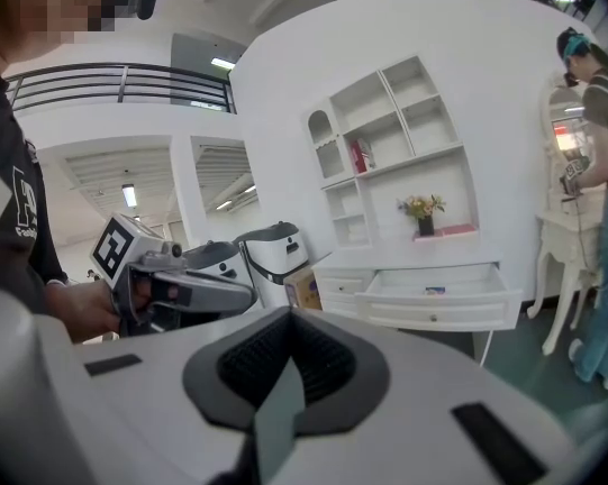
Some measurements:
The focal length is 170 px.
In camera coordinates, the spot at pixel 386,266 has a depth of 0.81 meters.
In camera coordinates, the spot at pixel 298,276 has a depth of 1.22 meters.
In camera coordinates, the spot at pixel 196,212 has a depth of 1.58 meters.
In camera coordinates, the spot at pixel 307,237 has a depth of 1.83 meters.
